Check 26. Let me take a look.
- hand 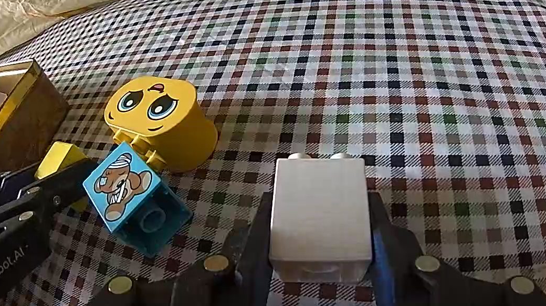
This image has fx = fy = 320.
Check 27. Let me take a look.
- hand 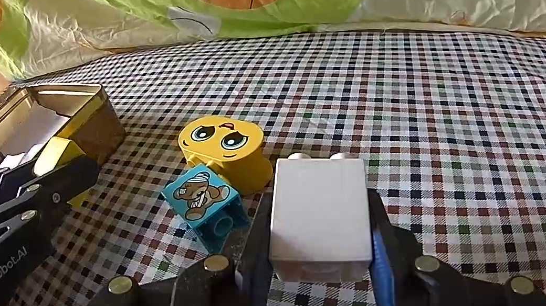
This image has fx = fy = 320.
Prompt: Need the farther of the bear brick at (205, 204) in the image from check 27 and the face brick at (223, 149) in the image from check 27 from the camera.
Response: the face brick

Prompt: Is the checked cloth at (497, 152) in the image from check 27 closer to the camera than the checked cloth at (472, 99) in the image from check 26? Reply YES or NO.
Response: NO

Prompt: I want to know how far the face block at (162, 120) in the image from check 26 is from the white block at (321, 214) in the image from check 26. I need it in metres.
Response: around 0.088m

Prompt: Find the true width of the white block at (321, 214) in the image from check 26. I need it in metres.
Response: around 0.031m

